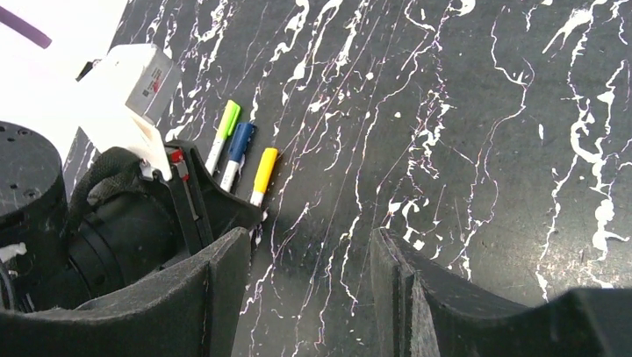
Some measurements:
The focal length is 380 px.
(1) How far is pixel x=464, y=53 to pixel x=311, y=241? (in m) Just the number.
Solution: 0.186
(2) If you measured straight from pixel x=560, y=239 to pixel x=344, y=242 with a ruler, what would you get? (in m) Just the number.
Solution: 0.144
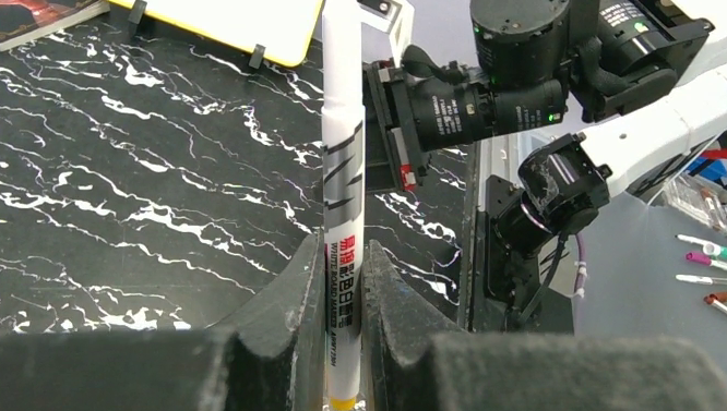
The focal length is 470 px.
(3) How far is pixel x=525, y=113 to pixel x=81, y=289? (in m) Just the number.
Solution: 0.359
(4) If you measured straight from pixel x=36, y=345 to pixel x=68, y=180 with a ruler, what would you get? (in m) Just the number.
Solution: 0.445
